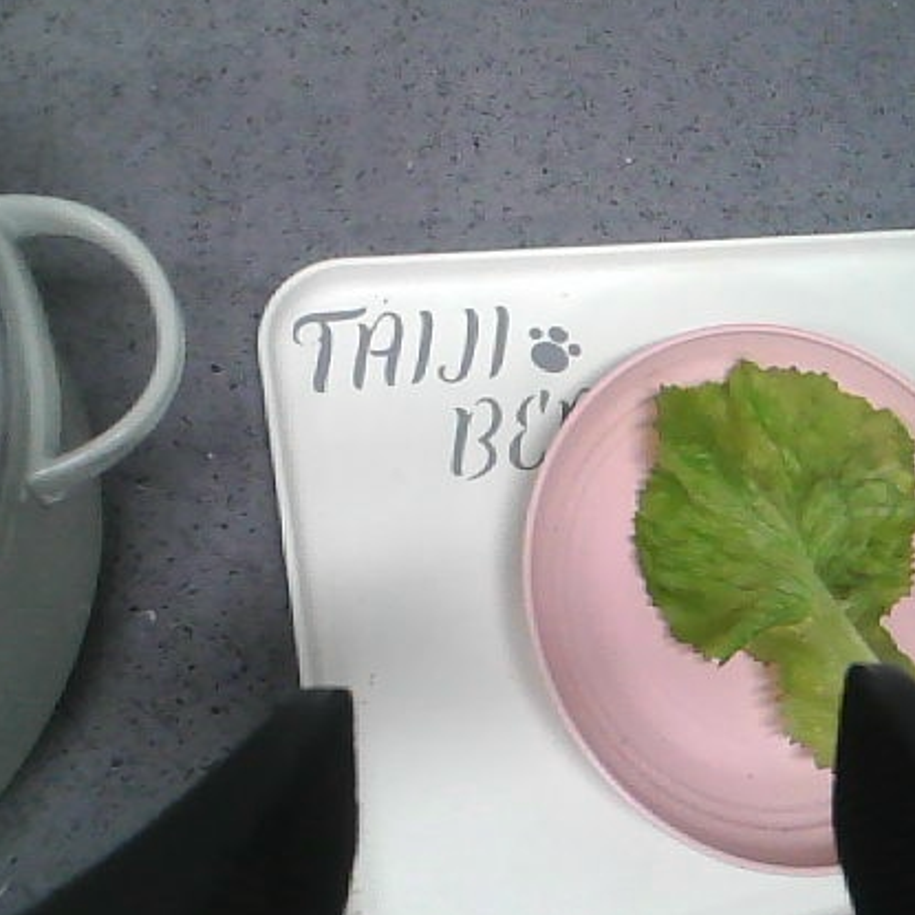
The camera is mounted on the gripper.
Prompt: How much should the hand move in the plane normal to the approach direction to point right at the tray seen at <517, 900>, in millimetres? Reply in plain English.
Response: To line the gripper up with the tray seen at <517, 900> in its own frame, it should move 20 mm to the left and 185 mm down.

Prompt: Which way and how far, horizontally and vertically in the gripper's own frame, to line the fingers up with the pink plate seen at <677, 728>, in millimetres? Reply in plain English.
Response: To line the gripper up with the pink plate seen at <677, 728> in its own frame, it should move 35 mm to the right and 153 mm down.

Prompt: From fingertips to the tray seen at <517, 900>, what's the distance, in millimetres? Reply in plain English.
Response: The gap from the gripper tips to the tray seen at <517, 900> is around 255 mm.

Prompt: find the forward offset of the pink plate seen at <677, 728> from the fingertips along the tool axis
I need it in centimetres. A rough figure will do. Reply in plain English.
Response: In the pointing direction, the distance still to close between the jaws and the pink plate seen at <677, 728> is 22 cm.

